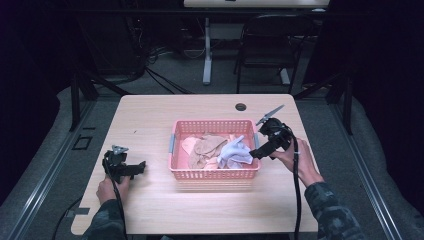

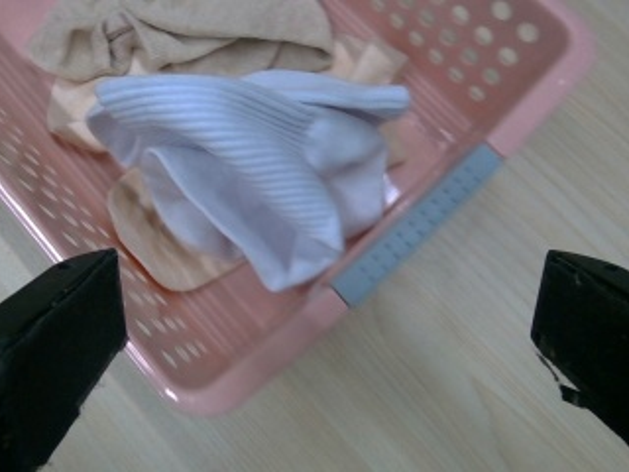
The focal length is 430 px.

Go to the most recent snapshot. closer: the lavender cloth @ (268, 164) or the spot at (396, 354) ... the lavender cloth @ (268, 164)
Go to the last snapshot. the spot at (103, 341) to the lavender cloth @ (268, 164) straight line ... 96 mm
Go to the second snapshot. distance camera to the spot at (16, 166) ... 168 mm
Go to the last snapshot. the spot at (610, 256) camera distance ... 242 mm
